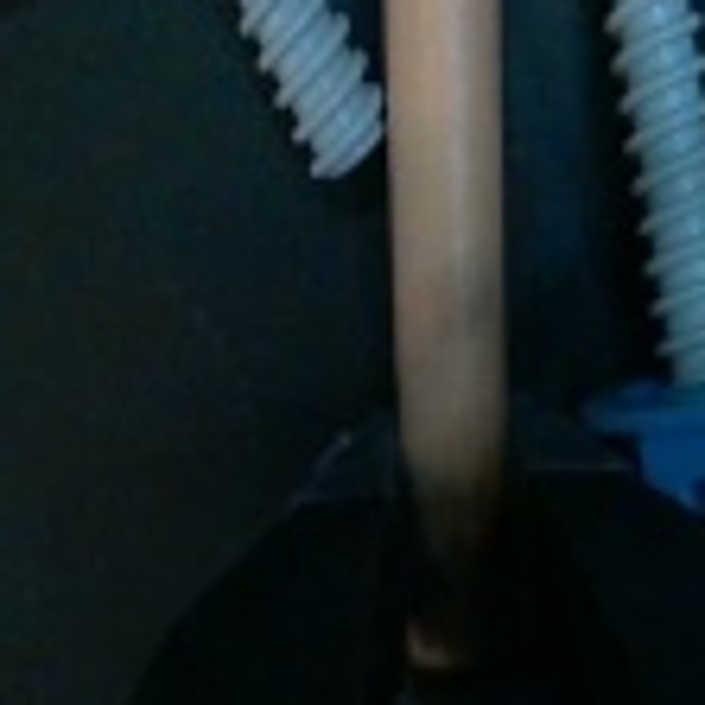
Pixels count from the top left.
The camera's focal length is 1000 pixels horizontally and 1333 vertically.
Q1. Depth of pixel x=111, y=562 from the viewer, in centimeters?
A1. 14 cm.

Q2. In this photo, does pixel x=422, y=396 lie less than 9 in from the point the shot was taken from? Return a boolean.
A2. True

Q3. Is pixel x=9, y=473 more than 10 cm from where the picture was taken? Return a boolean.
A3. True

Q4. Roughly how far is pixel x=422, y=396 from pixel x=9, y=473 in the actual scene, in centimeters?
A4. 6 cm.

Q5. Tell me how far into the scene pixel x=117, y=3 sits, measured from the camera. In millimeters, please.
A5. 129 mm.

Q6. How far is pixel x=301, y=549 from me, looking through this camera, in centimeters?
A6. 10 cm.

